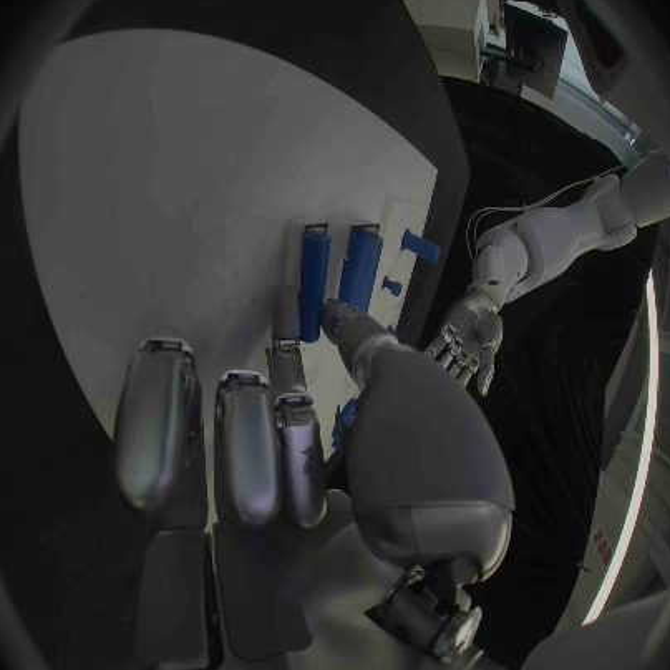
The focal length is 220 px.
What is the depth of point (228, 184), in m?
0.082
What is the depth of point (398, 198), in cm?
20.5
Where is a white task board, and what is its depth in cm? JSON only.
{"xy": [173, 181], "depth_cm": 6.3}
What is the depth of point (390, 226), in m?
0.204
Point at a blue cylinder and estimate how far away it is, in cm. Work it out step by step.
Location: (357, 281)
Endpoints: (343, 265), (376, 272)
Span in pixels = sqrt((376 - 343)^2 + (272 - 265)^2) = 34 px
True span ≈ 2.4 cm
Depth = focal length * true span / span in pixels = 220 * 2.4 / 34 = 15.5 cm
